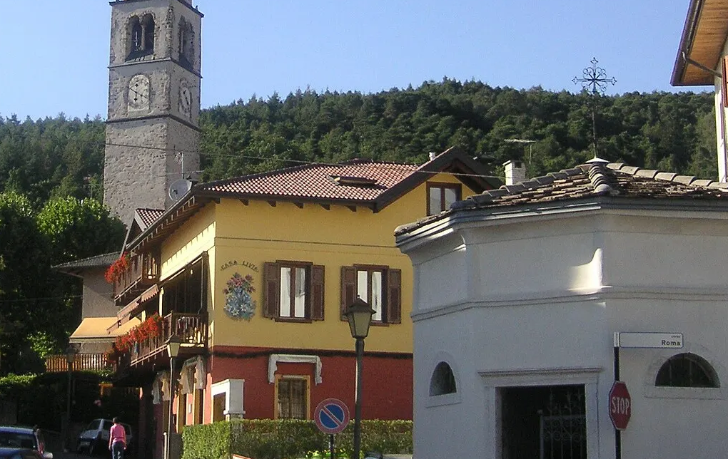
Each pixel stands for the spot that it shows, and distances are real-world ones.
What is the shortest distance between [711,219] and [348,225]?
22289mm

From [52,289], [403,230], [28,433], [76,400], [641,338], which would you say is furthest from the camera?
[52,289]

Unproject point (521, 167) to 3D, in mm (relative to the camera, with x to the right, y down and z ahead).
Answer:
(3067, -1220, 28203)

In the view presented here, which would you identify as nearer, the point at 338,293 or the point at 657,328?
the point at 657,328

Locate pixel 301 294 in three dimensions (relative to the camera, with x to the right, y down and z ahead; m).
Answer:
(-1.75, 1.80, 39.56)

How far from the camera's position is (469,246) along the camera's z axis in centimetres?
1875

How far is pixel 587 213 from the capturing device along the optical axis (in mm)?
17853

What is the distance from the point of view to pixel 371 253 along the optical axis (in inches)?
1578

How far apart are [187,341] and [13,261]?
117 ft

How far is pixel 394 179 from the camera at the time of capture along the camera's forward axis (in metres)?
42.0

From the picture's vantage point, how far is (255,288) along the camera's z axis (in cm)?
3914

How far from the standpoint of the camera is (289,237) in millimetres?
39546

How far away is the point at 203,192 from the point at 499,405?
21.7 metres

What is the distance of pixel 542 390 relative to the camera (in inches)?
735

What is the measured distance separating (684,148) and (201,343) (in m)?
35.1

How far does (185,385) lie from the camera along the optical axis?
43.8 m

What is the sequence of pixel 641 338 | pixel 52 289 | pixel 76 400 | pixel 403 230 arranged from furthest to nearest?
pixel 52 289 → pixel 76 400 → pixel 403 230 → pixel 641 338

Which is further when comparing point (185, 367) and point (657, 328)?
point (185, 367)

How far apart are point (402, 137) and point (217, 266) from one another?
42.2 m

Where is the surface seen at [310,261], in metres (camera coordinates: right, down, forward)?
(-1.49, 0.91, 39.61)

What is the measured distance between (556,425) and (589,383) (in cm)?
82

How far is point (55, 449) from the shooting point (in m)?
55.8

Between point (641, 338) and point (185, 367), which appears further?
point (185, 367)
